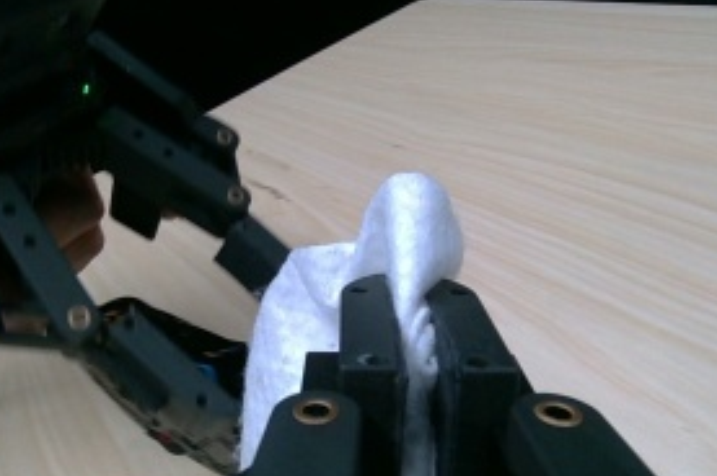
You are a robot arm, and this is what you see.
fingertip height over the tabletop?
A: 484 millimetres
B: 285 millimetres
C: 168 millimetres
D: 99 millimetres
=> D
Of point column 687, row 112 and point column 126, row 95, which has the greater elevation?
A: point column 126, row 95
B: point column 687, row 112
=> A
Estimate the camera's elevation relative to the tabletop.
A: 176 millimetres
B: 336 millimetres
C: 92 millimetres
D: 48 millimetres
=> A
